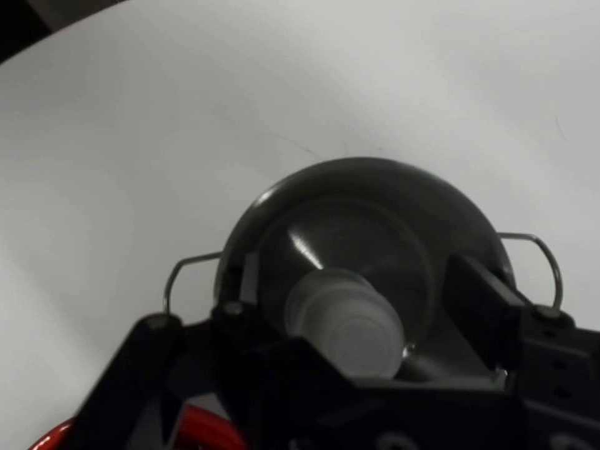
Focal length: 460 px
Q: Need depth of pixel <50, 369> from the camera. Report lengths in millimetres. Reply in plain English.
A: 269 mm or so.
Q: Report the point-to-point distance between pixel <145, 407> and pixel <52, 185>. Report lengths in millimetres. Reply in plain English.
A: About 242 mm apart.
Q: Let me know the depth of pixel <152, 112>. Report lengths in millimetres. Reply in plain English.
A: About 290 mm from the camera.
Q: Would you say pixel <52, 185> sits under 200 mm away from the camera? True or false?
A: false
